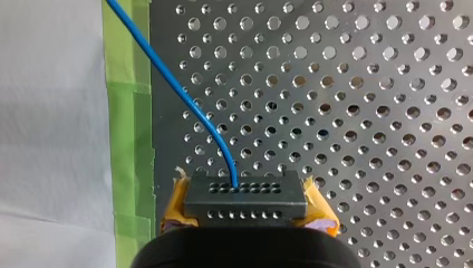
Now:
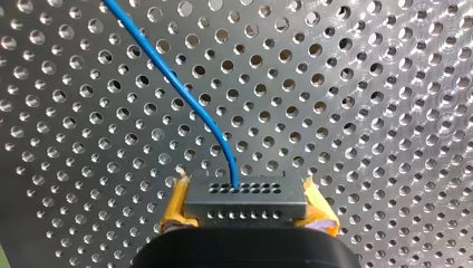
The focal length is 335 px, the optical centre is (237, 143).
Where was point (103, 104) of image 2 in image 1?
[279, 168]
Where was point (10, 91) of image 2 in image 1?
[208, 140]
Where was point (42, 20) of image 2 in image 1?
[255, 94]
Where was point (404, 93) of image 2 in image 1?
out of view
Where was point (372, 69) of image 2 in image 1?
out of view
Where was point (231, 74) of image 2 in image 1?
[405, 172]
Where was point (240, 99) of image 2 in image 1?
[406, 195]
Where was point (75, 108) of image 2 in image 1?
[255, 166]
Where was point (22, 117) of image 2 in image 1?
[209, 162]
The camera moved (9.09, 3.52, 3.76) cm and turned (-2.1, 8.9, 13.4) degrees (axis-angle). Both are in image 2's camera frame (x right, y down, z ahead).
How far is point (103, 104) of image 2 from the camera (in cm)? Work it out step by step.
In image 1: (279, 168)
Lens distortion: small
Corrected for the turn = (279, 168) rotated by (2.1, -8.9, -13.4) degrees = (230, 151)
Disparity in x = 230 - 103 = 127 px
Pixels from centre = 230 - 237 = -7 px
Depth = (focal length * move right - pixels from centre * move ahead) / disparity = (335 * 9.09 - (-7) * 3.76) / 127 = (3045.15 - (-26.32)) / 127 = 3071.47 / 127 = 24.2 cm
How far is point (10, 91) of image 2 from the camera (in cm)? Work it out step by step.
In image 1: (208, 140)
Lens distortion: small
Corrected for the turn = (208, 140) rotated by (2.1, -8.9, -13.4) degrees = (154, 141)
Disparity in x = 154 - 10 = 144 px
Pixels from centre = 154 - 237 = -83 px
Depth = (focal length * move right - pixels from centre * move ahead) / disparity = (335 * 9.09 - (-83) * 3.76) / 144 = (3045.15 - (-312.08)) / 144 = 3357.23 / 144 = 23.3 cm
